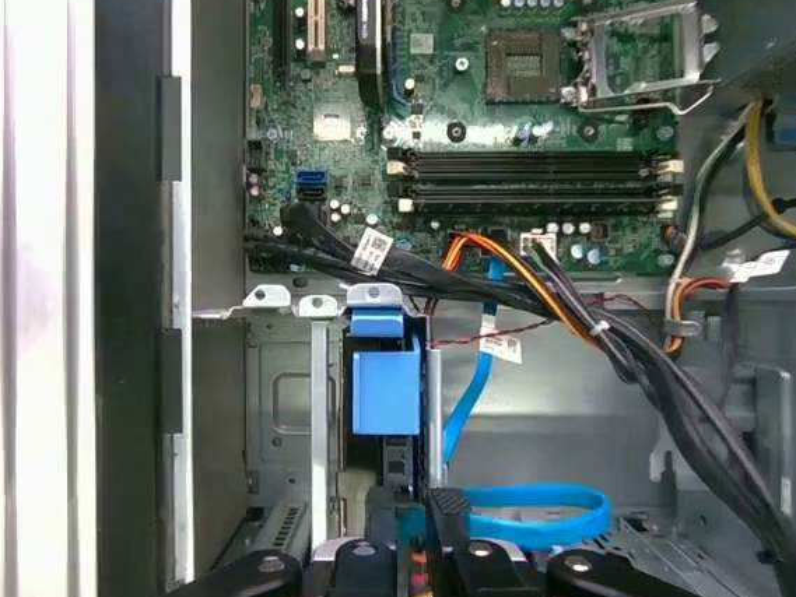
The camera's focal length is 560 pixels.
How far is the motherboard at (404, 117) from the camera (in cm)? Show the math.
Actual size ≈ 24.0 cm
Edge pixels: (249, 117), (674, 117)
Size in the image = 674 - 249 = 425 px
Distance = focal length · actual size / size in the image = 560 · 24.0 / 425 = 31.6 cm
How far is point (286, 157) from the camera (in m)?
0.316
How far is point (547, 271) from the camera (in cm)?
27.1
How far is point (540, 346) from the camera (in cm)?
33.2
